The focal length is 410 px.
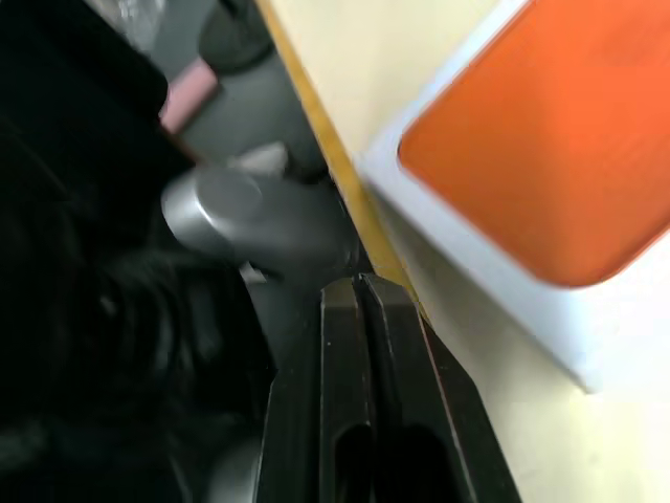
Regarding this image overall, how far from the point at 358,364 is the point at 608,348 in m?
0.055

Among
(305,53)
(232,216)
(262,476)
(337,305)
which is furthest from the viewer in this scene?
(232,216)

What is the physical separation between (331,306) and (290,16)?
185mm

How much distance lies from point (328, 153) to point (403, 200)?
0.045 m

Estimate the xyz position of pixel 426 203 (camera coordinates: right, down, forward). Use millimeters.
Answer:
(26, -13, 110)

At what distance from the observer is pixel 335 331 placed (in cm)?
6.8

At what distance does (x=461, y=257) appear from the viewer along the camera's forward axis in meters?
0.101

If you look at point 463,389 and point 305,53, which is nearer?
point 463,389

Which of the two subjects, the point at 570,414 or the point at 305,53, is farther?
the point at 305,53

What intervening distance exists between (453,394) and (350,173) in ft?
0.303

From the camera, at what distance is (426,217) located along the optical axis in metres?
0.110

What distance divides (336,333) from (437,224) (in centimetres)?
5.2

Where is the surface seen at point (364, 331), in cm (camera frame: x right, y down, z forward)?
(0.6, 1.4, 7.0)

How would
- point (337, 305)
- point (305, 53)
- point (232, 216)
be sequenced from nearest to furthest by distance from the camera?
point (337, 305), point (305, 53), point (232, 216)

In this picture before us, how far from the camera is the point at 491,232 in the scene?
0.324ft

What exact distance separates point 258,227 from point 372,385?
0.331 metres

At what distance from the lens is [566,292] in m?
0.085

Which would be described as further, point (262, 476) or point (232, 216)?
point (232, 216)

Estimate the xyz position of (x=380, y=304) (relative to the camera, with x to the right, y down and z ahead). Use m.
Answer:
(0.009, 0.009, 0.073)

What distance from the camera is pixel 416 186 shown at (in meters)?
0.114

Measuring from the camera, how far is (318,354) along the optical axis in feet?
0.215

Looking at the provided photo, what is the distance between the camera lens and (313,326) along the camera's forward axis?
0.074 meters

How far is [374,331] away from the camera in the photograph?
70mm
